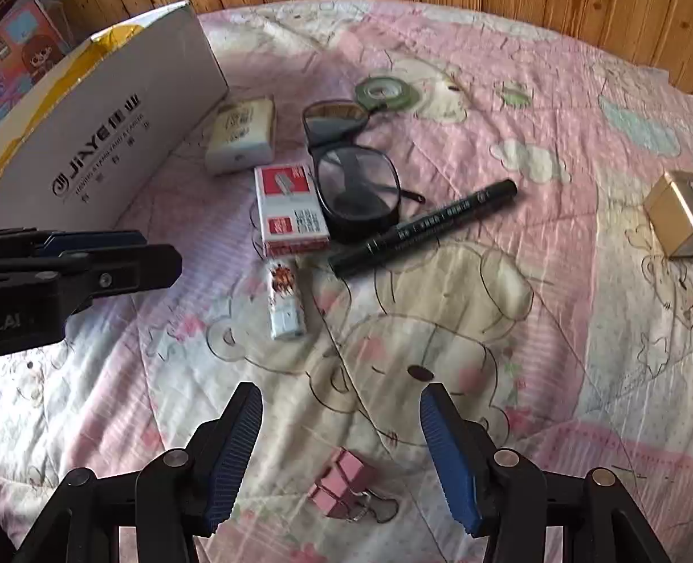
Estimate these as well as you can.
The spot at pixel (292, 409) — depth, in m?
0.175 metres
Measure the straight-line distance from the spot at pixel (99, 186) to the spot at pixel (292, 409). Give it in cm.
23.5 centimetres
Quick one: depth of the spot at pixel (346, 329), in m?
0.192 metres
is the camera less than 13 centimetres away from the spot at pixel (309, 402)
Nope
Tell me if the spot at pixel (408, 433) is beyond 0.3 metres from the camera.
Nope
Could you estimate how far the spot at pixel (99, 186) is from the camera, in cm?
22.9 centimetres
